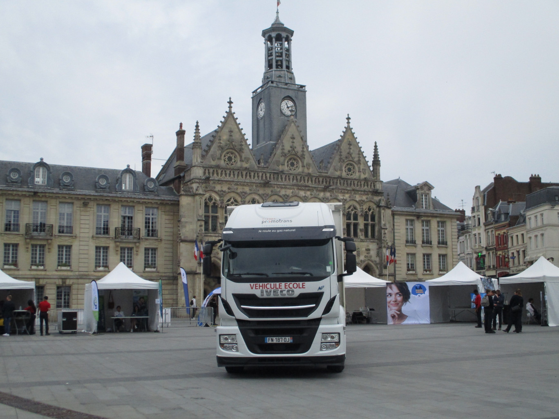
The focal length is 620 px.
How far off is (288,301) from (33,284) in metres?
19.6

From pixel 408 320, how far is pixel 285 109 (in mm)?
25941

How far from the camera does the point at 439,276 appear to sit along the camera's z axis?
5709 cm

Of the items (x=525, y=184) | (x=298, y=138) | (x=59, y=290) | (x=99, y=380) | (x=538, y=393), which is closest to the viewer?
(x=538, y=393)

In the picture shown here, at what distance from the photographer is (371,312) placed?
36.8m

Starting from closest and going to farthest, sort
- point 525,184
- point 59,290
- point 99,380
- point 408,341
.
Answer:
point 99,380
point 408,341
point 59,290
point 525,184

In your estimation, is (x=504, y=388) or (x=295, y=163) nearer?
(x=504, y=388)

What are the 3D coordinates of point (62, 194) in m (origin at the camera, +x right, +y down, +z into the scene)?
(-15.60, -1.10, 44.28)

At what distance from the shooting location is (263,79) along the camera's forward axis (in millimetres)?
56375

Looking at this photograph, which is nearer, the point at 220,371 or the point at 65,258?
the point at 220,371

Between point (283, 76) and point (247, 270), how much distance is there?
146 ft

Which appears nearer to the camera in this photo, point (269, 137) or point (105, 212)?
point (105, 212)

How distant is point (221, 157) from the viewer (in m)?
48.1

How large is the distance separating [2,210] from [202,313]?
58.5 feet

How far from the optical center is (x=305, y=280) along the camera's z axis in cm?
1261

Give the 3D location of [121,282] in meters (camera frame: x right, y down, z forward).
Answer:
(-7.18, 3.34, 28.09)

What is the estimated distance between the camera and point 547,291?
2998 cm

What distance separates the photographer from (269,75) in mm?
55500

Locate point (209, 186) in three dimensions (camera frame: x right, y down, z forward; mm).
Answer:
(-5339, -1800, 47250)

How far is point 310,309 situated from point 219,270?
36.0 meters

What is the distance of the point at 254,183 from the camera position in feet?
160

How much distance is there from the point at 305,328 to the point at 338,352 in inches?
33.5

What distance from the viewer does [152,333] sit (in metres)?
28.7
